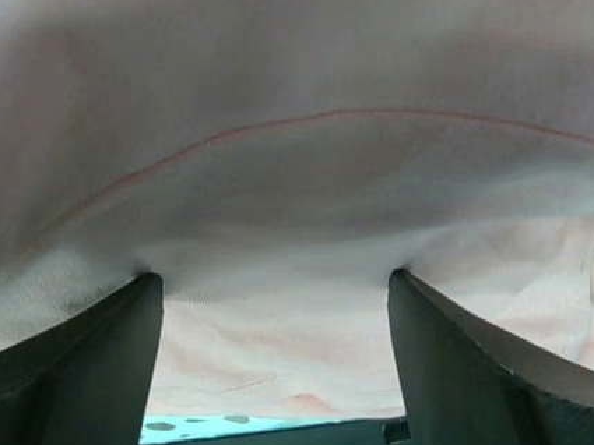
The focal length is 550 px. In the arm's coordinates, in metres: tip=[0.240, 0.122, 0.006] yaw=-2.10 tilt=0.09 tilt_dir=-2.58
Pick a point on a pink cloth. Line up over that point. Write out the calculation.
Pink cloth: pixel (266, 13)
Where the gripper would land: (271, 282)
Error right in the image ≈ 0.000 m
Error up in the image ≈ 0.082 m
Image right, in the arm's axes = (cos(yaw), sin(yaw)) = (cos(-2.10), sin(-2.10)) = (-0.505, -0.863)
Image up, in the arm's axes = (-sin(yaw), cos(yaw)) = (0.863, -0.505)
Move = error right · image right + error up · image up = 0.000 · (-0.505, -0.863) + 0.082 · (0.863, -0.505) = (0.071, -0.041) m
Target = tip + move = (0.240, 0.122) + (0.071, -0.041) = (0.311, 0.081) m
Length of the move = √(0.071² + (-0.041)²) = 0.082 m
Lined up to begin with (within 0.02 m)? 0.082 ≥ 0.02, so no
